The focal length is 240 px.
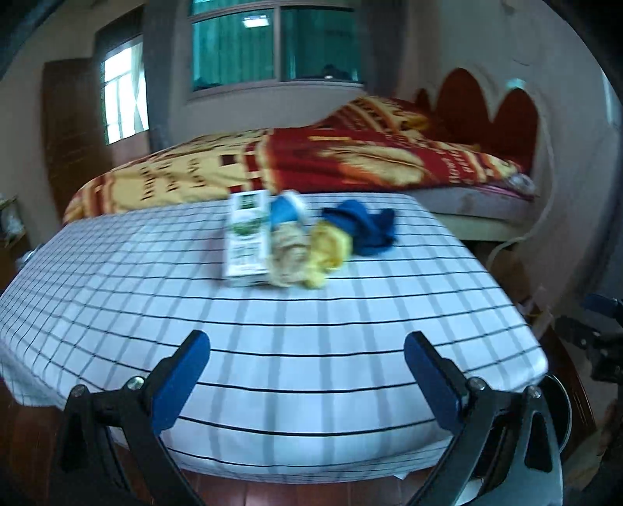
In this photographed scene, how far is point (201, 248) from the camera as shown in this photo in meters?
0.377

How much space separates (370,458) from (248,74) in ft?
7.684

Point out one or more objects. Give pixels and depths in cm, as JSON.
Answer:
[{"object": "crumpled dark blue wrapper", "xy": [363, 227], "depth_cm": 29.9}, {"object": "crumpled yellow wrapper", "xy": [327, 248], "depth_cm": 29.7}, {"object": "red scalloped headboard", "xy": [466, 107], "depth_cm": 92.1}]

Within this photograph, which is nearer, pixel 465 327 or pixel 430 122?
pixel 465 327

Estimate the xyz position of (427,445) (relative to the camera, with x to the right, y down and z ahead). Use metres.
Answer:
(0.102, 0.151, 0.136)

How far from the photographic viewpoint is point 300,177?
57.5 centimetres

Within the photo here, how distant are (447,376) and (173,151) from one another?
1282mm

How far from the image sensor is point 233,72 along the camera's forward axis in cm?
150.8

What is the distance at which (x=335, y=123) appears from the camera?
4.824 ft

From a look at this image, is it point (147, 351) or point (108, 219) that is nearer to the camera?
point (147, 351)

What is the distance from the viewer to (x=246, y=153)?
1.894 feet

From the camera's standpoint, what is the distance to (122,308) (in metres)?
0.255

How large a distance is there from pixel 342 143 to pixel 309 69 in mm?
1607

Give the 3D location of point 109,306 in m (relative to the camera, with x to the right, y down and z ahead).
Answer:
(-0.281, 0.059, 0.255)

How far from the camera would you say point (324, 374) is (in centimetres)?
19.3

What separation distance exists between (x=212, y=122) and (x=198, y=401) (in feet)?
6.998

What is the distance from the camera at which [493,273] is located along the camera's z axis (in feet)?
2.756

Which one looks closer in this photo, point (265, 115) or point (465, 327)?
point (465, 327)
